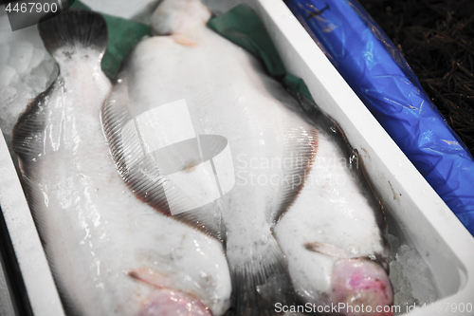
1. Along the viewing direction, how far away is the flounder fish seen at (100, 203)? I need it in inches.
About 21.7 in.
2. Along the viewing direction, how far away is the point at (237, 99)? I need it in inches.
About 24.4 in.
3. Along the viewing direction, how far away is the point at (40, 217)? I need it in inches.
About 21.9 in.
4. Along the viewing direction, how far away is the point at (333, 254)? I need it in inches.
About 20.7 in.
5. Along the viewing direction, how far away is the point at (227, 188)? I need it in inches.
About 22.5 in.
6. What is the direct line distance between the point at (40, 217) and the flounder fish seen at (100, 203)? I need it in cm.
About 9.2 cm.
